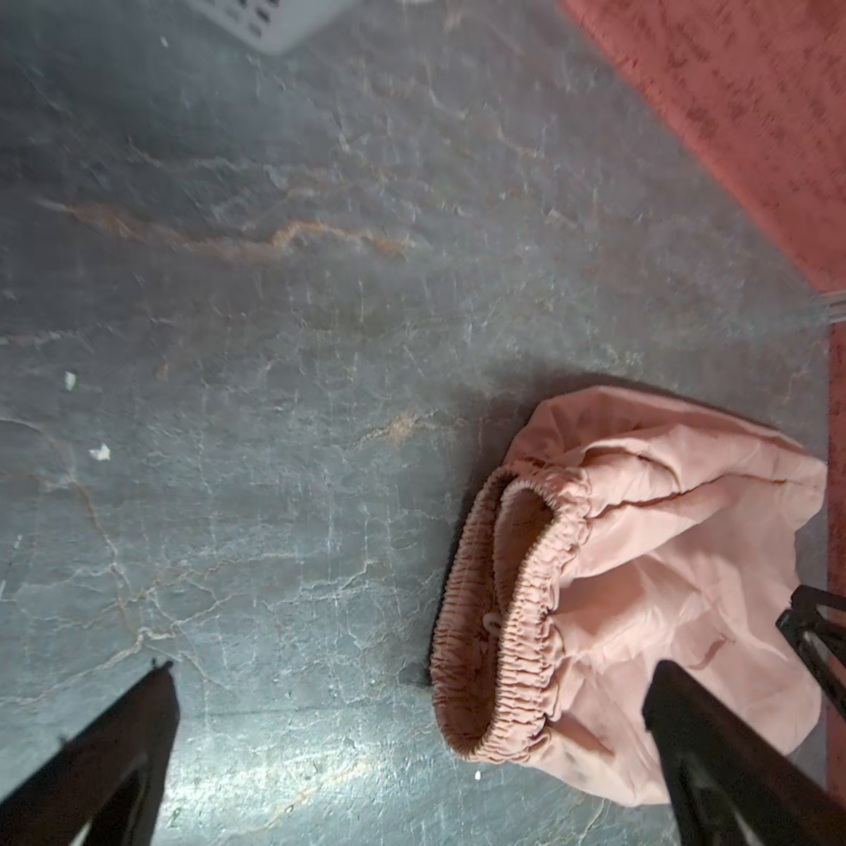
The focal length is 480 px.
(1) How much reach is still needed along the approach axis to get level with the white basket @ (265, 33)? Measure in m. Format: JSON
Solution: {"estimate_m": 0.210}
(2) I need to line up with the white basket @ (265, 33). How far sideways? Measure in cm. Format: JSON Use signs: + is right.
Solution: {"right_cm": -6.5}
